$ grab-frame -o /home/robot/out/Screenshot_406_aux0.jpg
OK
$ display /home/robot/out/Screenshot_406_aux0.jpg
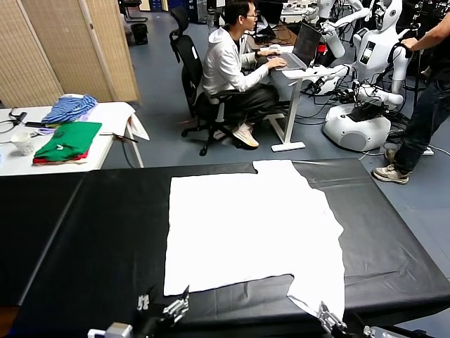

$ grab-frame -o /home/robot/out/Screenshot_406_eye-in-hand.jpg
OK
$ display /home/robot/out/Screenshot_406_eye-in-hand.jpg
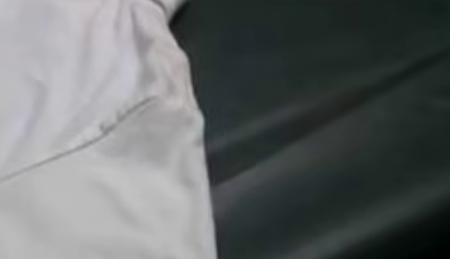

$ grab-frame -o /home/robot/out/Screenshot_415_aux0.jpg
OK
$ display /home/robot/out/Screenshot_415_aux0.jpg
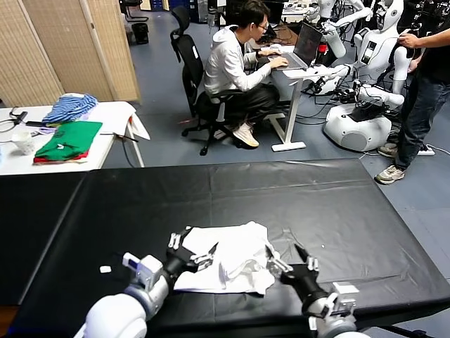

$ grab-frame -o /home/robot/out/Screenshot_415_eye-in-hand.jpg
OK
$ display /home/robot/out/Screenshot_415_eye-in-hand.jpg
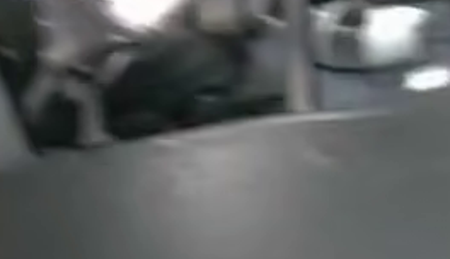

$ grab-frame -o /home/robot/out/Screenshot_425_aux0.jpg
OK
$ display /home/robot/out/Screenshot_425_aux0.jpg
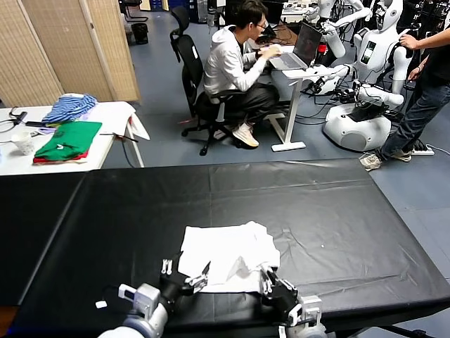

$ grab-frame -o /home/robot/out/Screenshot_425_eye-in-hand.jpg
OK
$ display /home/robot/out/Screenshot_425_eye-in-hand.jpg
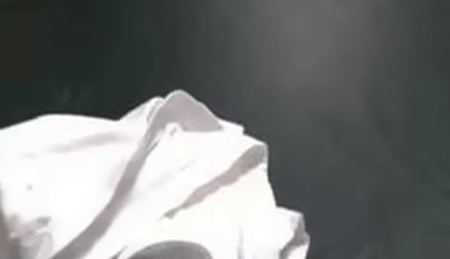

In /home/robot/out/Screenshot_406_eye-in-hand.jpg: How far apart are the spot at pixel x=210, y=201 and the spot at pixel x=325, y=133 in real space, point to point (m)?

0.074 metres

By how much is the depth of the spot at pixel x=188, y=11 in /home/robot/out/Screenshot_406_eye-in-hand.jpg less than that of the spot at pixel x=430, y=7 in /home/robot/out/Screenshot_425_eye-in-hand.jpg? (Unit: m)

0.066 metres

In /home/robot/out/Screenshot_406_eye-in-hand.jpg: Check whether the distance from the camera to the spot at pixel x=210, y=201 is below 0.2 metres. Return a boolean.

False

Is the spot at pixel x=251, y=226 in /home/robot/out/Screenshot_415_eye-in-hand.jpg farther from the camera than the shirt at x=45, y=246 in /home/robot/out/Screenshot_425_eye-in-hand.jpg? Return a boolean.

True

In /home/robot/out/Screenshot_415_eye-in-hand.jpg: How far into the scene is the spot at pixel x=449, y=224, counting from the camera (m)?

0.471 metres

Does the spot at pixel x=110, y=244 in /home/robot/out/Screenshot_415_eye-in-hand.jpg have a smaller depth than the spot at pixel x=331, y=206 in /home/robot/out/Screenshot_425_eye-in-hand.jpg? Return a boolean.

False

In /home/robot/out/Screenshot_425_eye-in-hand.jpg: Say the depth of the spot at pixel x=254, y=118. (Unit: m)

0.381 metres

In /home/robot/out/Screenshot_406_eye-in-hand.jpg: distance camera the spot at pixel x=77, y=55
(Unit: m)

0.379 metres

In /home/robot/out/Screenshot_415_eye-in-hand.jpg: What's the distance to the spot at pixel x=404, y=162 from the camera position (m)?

0.562 metres

